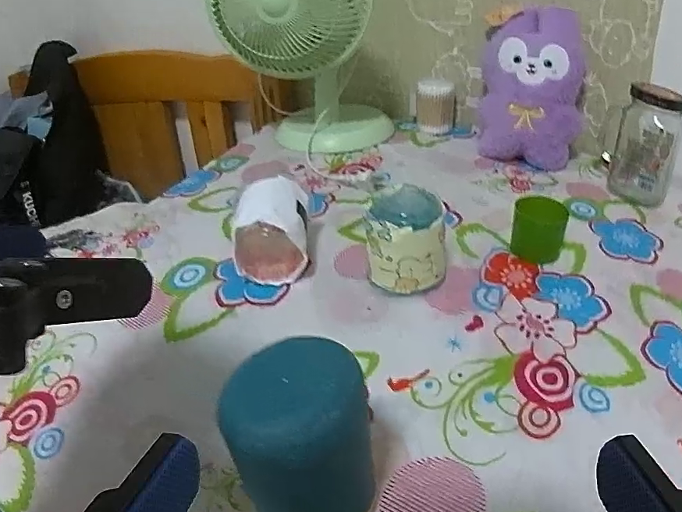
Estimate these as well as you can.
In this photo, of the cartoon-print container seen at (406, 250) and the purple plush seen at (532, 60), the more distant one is the purple plush.
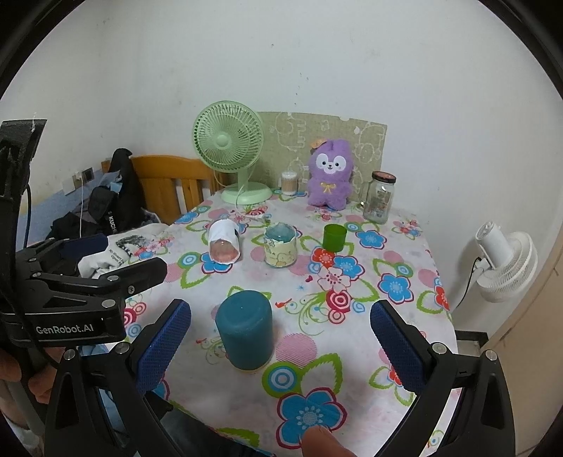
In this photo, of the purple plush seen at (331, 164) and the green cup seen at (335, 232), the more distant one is the purple plush.
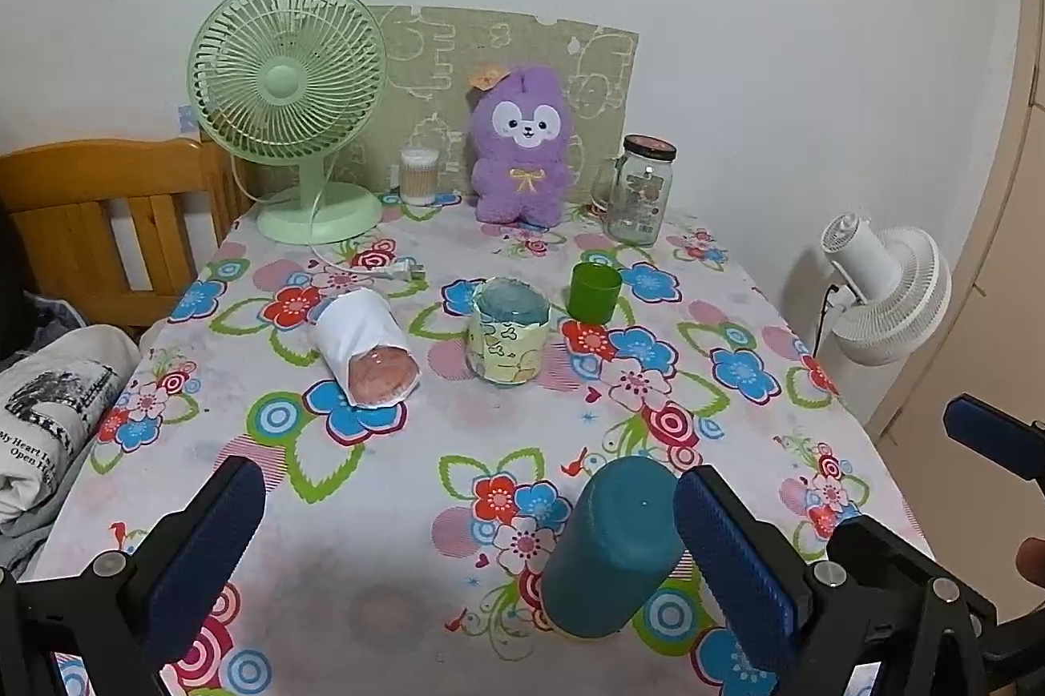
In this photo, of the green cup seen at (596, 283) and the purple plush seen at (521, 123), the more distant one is the purple plush.
